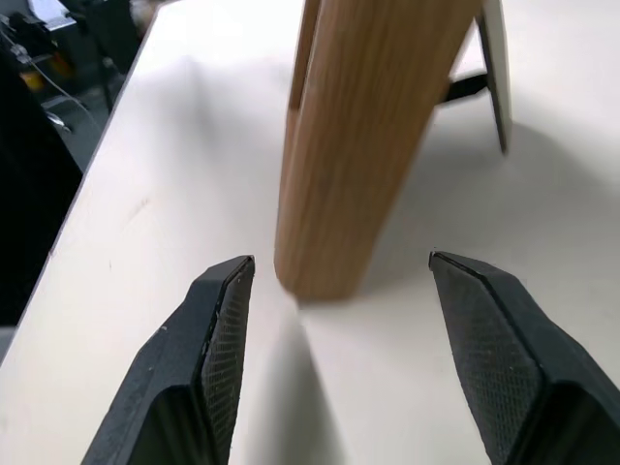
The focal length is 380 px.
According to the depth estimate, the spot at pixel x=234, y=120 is 0.242 m from the camera.
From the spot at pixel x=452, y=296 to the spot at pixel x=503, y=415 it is 0.030 m.
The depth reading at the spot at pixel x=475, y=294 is 0.078 m.
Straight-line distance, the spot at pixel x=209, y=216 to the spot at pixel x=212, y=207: 0.006 m.
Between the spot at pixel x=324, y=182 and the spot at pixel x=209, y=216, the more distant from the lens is the spot at pixel x=209, y=216.
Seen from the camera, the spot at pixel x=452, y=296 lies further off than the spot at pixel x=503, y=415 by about 0.025 m.
